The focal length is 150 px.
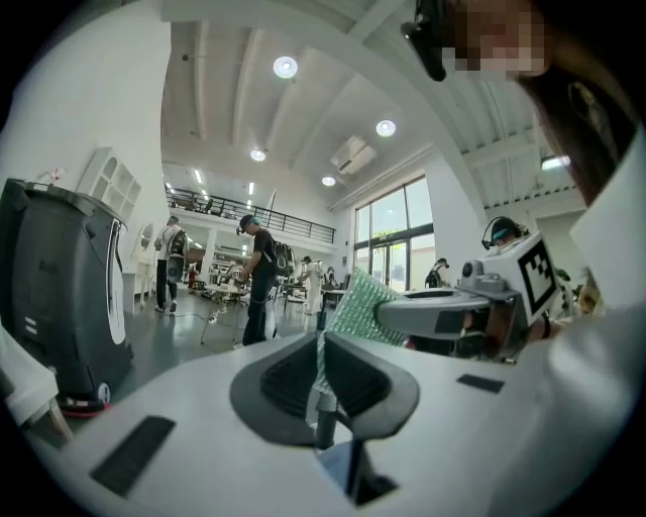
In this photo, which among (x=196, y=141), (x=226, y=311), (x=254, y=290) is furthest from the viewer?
(x=196, y=141)

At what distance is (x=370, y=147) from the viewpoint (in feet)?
12.767

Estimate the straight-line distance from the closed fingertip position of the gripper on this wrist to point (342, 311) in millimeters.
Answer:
34

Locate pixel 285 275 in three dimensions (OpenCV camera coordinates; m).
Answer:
(-0.390, 0.192, 1.673)

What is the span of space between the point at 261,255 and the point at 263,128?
5282 mm

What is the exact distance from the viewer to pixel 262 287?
1.518m

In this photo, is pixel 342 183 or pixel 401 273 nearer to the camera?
pixel 401 273

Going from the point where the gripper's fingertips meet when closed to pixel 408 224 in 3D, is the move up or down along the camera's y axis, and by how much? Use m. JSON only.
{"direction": "up", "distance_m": 1.091}

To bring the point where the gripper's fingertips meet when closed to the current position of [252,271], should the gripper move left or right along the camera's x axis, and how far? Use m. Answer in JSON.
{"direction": "left", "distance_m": 0.728}

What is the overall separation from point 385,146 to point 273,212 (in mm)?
4747

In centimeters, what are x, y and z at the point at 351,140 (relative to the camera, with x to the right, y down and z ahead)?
(93.3, -345.0, 378.3)

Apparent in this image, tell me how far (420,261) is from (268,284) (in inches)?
162.43

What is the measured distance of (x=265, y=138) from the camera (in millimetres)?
4537

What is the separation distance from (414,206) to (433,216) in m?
0.935

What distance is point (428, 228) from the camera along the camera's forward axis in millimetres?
3709

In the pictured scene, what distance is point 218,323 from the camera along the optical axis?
199.5cm

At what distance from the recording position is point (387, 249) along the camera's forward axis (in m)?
4.966

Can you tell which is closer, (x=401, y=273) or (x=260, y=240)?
(x=260, y=240)

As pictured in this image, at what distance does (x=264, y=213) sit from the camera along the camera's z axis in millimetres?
5918

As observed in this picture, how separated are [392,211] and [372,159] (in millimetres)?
1963

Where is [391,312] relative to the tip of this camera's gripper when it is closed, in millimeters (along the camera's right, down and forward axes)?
(56, -4, 15)

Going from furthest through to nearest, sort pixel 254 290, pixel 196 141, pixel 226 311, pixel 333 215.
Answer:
pixel 333 215 → pixel 196 141 → pixel 226 311 → pixel 254 290

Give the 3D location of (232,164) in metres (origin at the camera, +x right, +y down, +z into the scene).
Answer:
(-3.373, -3.639, 4.868)

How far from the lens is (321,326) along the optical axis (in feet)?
8.526

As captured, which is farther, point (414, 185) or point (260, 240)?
point (414, 185)

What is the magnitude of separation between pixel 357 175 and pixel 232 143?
5.102 metres

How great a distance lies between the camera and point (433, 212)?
3.390 meters
